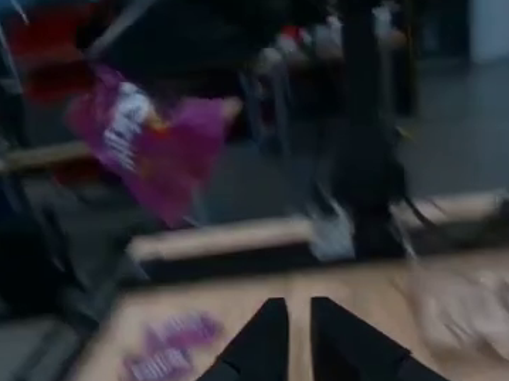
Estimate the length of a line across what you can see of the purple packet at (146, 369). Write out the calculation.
Real span: about 7.7 cm
Edges: (121, 375), (190, 360)
Apparent span = sqrt((190 - 121)^2 + (375 - 360)^2) = 71 px
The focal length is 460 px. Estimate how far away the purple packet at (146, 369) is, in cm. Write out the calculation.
Distance from the camera = focal length * real span / apparent span = 460 * 7.7 / 71 = 49.9 cm
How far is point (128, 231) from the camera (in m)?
3.14
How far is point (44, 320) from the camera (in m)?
2.29
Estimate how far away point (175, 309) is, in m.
0.60
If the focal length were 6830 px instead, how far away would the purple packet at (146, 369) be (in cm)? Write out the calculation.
Distance from the camera = focal length * real span / apparent span = 6830 * 7.7 / 71 = 740.7 cm
